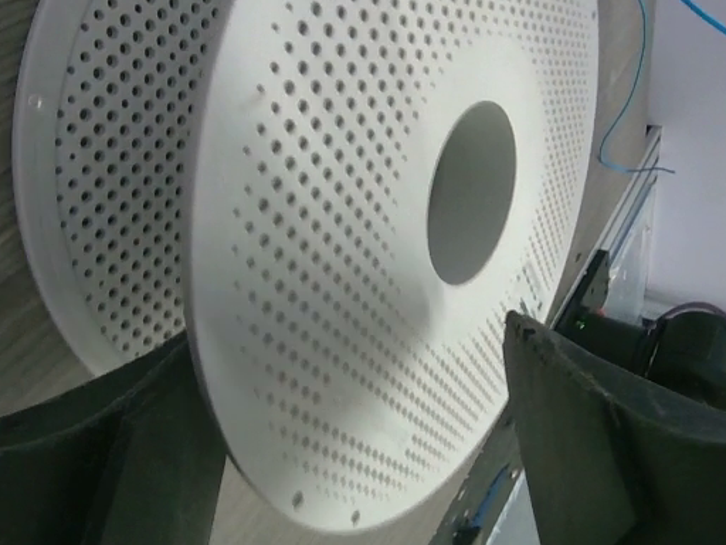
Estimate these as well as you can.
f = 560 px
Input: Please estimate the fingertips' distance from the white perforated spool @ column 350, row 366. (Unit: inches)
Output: 1.1 in.
